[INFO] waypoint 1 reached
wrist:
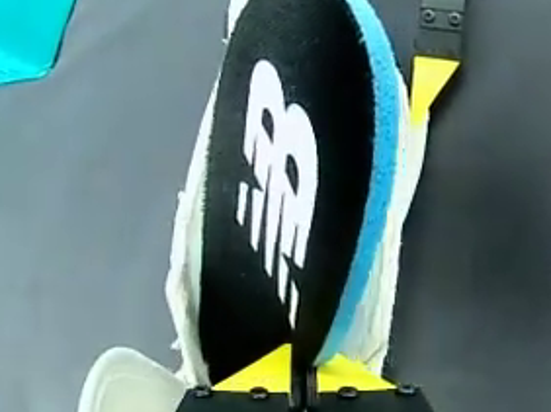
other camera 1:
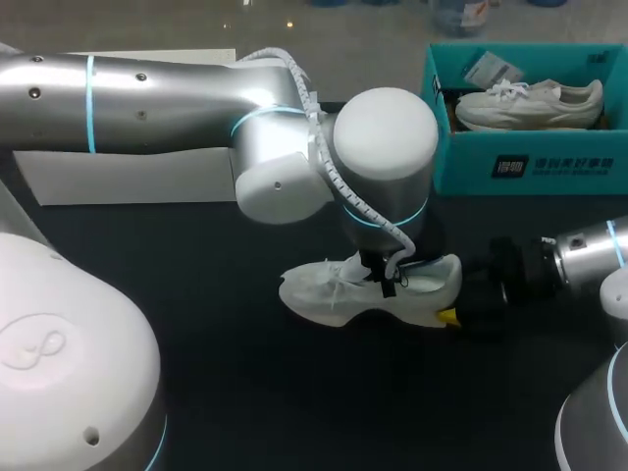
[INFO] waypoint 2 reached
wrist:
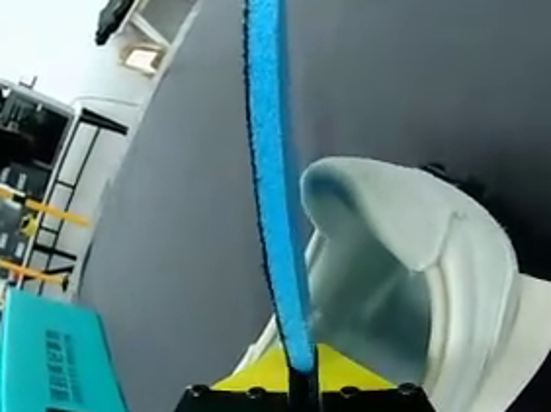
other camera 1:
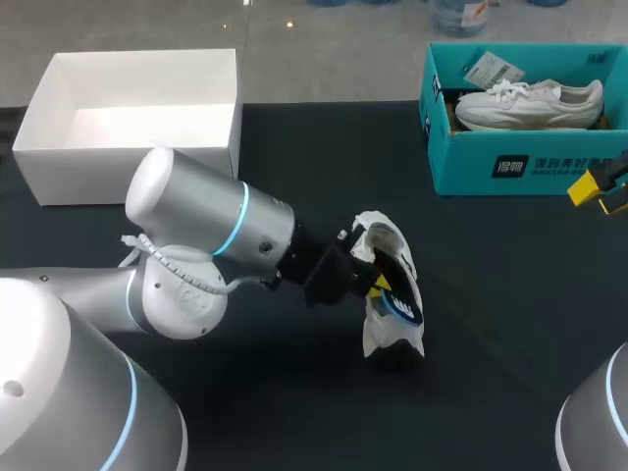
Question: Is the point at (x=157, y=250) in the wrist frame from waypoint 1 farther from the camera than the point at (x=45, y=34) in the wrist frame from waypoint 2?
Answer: no

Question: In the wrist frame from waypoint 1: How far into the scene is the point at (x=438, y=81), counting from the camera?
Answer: about 16.5 cm

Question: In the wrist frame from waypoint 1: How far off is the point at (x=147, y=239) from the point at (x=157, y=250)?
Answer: about 1.1 cm

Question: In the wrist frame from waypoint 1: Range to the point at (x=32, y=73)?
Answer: about 30.1 cm

